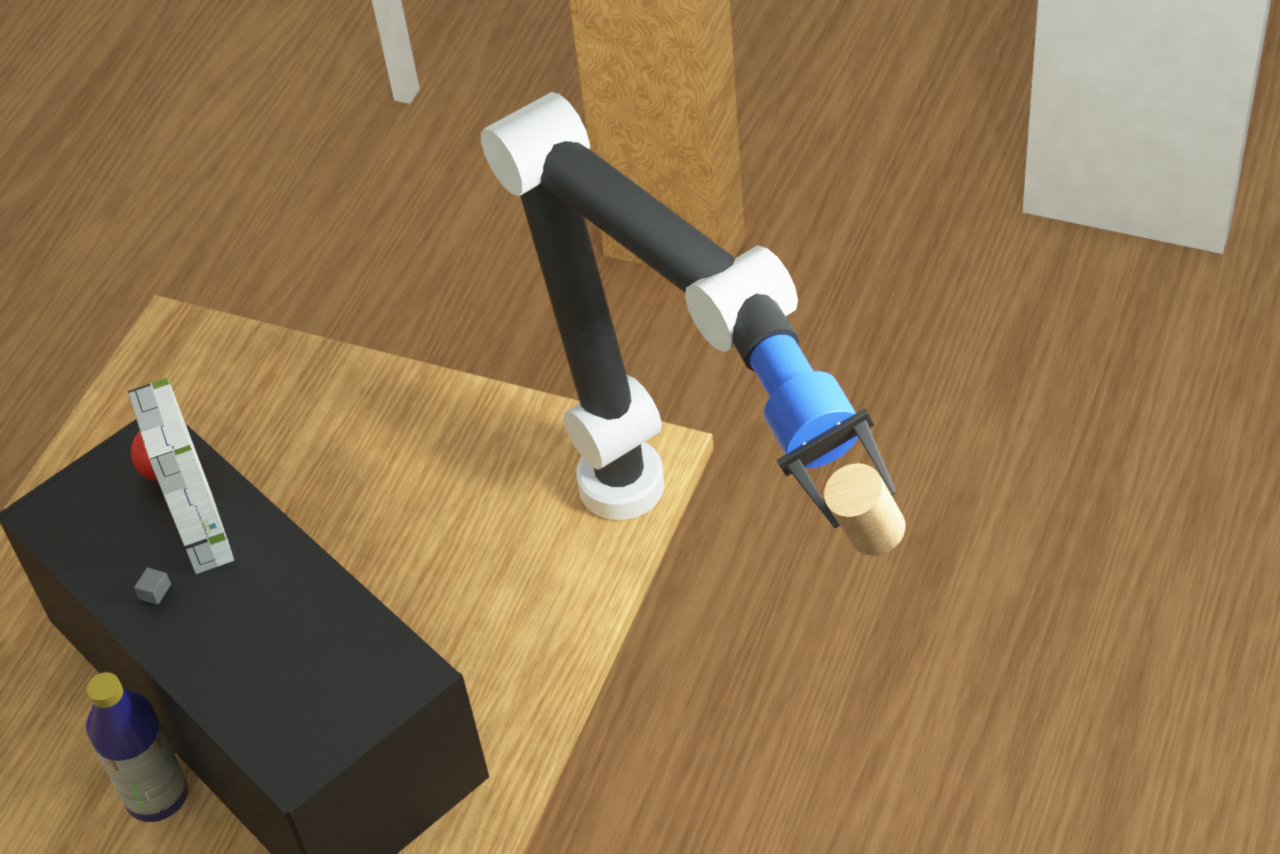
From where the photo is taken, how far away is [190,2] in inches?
159.19

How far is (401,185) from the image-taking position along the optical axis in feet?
12.064

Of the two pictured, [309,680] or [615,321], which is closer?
[309,680]

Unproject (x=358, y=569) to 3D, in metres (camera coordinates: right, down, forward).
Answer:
(-0.297, 0.151, 2.290)

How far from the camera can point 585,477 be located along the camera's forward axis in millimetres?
2299

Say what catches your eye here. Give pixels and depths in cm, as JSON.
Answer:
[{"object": "block", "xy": [152, 586], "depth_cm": 204.7}, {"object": "cylinder", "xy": [864, 509], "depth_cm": 177.7}]

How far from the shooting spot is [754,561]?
311.2 cm

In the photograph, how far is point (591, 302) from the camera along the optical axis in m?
2.119

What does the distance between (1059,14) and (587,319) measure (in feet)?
4.412

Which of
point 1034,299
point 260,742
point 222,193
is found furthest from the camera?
point 222,193

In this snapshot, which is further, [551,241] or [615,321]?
[615,321]

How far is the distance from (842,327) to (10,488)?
4.283 feet

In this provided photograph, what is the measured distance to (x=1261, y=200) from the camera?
11.443ft

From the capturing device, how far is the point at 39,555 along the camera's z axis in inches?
82.94

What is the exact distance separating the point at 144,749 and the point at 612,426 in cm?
56.0

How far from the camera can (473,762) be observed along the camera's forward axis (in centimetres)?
207.6

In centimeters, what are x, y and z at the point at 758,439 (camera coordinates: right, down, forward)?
(17.8, 1.9, 325.6)

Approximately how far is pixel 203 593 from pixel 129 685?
14.8 cm
